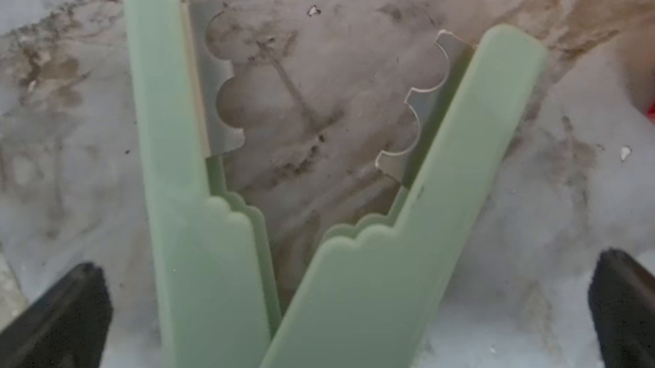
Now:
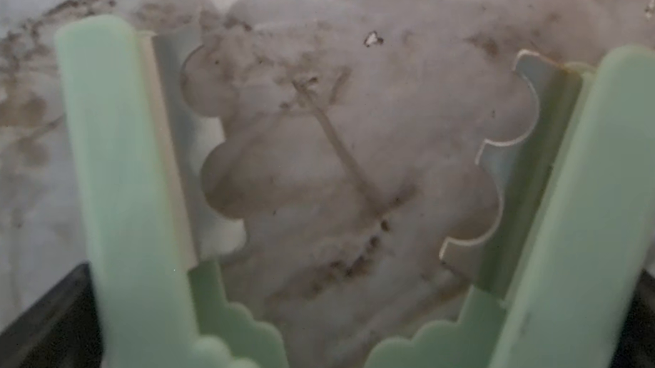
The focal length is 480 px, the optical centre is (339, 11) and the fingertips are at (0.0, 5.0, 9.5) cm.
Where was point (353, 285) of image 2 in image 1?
[300, 179]
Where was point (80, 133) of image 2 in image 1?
[138, 69]
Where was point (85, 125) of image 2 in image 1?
[142, 64]
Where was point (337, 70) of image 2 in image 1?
[288, 32]
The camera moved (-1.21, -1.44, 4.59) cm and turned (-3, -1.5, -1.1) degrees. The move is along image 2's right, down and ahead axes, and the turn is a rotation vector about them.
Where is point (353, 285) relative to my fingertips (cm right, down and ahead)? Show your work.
Same point in image 1: (300, 179)
Lens distortion: small
Without the rotation = (300, 179) rotated by (3, 1.5, 1.1) degrees = (310, 150)
Disparity in y = 150 - 285 = -135 px
Pixels from centre = 150 - 11 = 139 px
Depth = (focal length * move down - pixels from centre * move ahead) / disparity = (480 * (-1.44) - 139 * 4.59) / (-135) = (-691.2 - 638.01) / (-135) = -1329.21 / (-135) = 9.8 cm
Right of the camera ≈ 0.3 cm
Down from the camera ≈ 5.3 cm
Offset = (right, down, depth) - fingertips = (0.3, 5.3, 9.8) - (0.0, 5.0, 9.5) = (0.3, 0.3, 0.3) cm
Between the fingers? yes
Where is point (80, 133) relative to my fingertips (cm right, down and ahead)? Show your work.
Same point in image 1: (138, 69)
Lens distortion: small
Without the rotation = (138, 69) rotated by (3, 1.5, 1.1) degrees = (153, 39)
Disparity in y = 39 - 133 = -94 px
Pixels from centre = 39 - 11 = 28 px
Depth = (focal length * move down - pixels from centre * move ahead) / disparity = (480 * (-1.44) - 28 * 4.59) / (-94) = (-691.2 - 128.52) / (-94) = -819.72 / (-94) = 8.7 cm
Right of the camera = (x - centre x) * depth / focal length = (80 - 339) * 8.7 / 480 = -4.7 cm
Down from the camera = (y - centre y) * depth / focal length = (133 - 11) * 8.7 / 480 = 2.2 cm
Offset = (right, down, depth) - fingertips = (-4.7, 2.2, 8.7) - (0.0, 5.0, 9.5) = (-4.7, -2.8, -0.8) cm
Between the fingers? no
